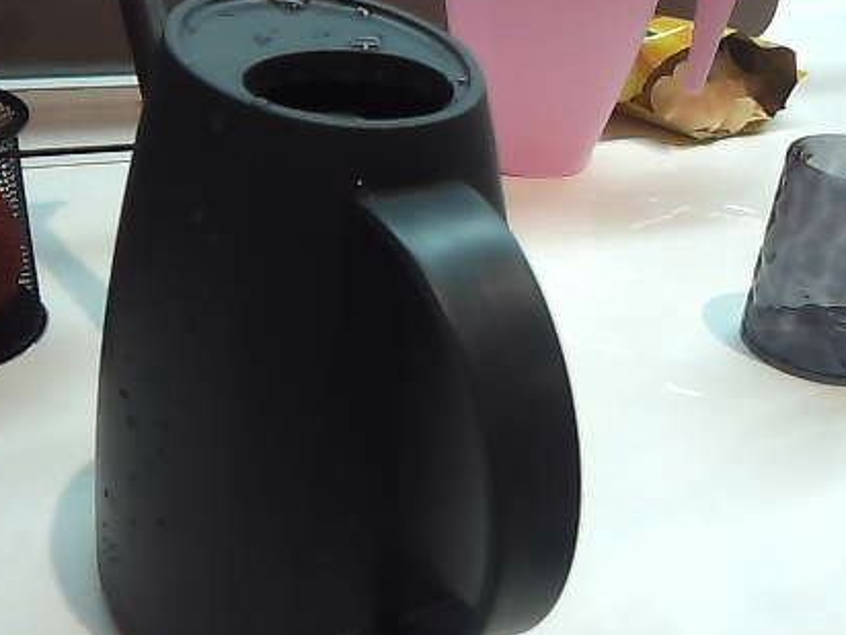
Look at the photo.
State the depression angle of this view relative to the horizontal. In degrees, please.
30°.
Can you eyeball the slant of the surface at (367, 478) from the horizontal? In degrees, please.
82°.
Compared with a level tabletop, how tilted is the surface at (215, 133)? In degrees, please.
73°.
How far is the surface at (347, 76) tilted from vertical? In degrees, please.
26°.
